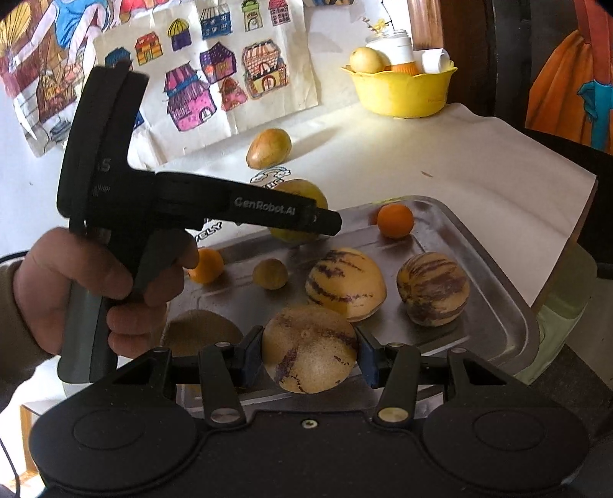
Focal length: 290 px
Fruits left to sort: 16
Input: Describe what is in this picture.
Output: A black gripper holds a round, pale fruit over a metal tray of assorted fruit, while a hand grips another black device on the left and colourful drawings of houses hang behind.
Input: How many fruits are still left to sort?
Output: There are 16 fruits left to sort.
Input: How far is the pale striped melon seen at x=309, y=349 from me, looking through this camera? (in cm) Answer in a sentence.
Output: The pale striped melon seen at x=309, y=349 sits about 11.2 cm away.
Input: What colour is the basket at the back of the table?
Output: Bright yellow
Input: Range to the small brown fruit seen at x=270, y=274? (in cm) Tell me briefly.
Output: Maybe 23.5 cm.
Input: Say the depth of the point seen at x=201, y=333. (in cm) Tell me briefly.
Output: 17.4 cm.
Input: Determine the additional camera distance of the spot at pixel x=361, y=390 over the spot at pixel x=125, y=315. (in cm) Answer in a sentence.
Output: That's about 3.4 cm.
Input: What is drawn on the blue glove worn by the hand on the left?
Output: The hand on the left is bare and isn't wearing a glove.
